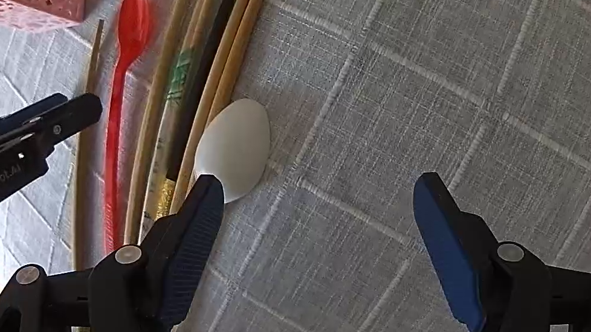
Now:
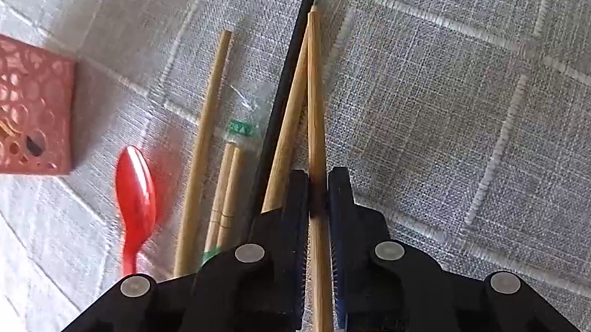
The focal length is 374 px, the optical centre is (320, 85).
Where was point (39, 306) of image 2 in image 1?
hidden
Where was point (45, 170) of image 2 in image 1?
[63, 14]
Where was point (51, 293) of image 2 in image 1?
hidden
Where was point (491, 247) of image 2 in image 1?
[387, 44]
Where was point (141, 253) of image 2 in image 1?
[129, 72]
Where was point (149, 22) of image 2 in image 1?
out of view
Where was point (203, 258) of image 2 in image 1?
[178, 61]
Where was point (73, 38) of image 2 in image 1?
out of view
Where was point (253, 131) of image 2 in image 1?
out of view
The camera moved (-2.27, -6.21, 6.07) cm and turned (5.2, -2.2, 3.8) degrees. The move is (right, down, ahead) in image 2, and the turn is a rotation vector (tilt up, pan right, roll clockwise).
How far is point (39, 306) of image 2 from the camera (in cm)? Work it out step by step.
Same point in image 1: hidden, so can't triangulate
Depth ≈ 16.6 cm
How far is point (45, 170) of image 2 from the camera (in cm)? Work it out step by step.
Same point in image 1: (63, 14)
Lens distortion: too large to triangulate
Depth ≈ 15.3 cm
